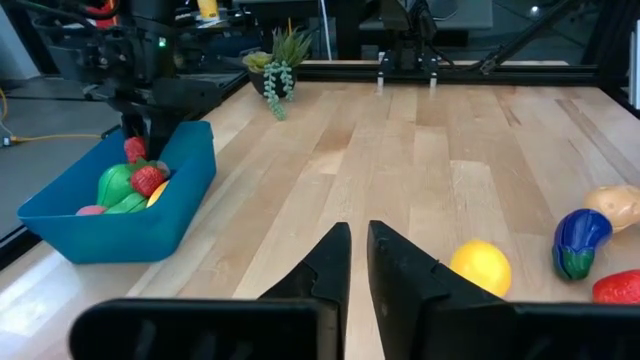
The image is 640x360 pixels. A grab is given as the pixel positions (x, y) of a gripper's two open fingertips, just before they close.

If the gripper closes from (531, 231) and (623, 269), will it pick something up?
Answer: Yes

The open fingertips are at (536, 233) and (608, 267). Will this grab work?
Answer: Yes

